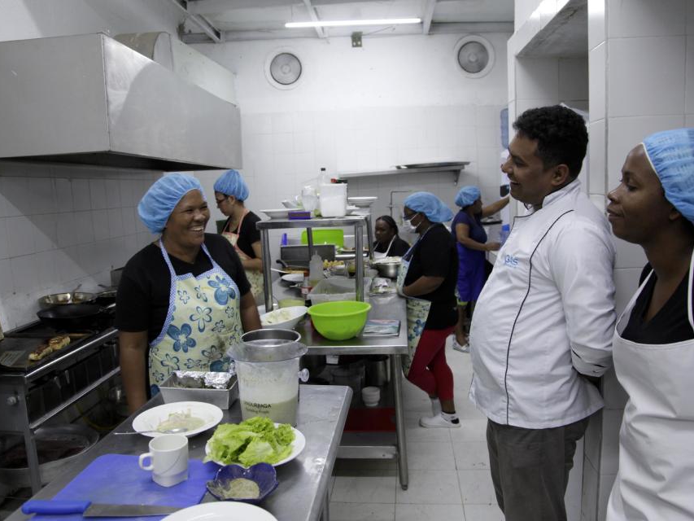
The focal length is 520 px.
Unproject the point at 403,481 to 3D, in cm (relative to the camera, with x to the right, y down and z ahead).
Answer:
(31, 120, 284)

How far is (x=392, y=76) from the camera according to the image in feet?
20.8

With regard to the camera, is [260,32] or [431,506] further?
[260,32]

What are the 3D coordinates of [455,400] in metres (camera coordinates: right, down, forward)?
(0.82, 1.06, 3.94)

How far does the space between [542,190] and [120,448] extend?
1.47 m

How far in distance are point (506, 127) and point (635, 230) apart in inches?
202

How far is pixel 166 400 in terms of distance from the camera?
5.05 ft

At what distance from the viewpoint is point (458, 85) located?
6295 mm

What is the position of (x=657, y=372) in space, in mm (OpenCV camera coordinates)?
(700, 252, 1182)

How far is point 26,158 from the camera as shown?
2.83m

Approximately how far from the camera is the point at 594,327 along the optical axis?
4.93ft

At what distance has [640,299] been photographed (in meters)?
1.32

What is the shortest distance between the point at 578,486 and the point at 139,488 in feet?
5.76

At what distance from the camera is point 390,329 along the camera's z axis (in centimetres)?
260

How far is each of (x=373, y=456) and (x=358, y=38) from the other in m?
5.01

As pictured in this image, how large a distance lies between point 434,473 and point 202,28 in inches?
204

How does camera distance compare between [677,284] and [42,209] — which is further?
[42,209]

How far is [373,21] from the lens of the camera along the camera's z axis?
5.10m

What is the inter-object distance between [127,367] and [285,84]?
5.12 m

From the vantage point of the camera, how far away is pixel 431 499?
9.01 feet

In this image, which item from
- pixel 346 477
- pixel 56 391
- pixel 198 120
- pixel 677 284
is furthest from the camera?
pixel 198 120

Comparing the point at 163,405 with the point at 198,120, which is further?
the point at 198,120

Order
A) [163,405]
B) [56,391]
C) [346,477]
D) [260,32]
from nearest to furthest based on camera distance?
[163,405], [56,391], [346,477], [260,32]
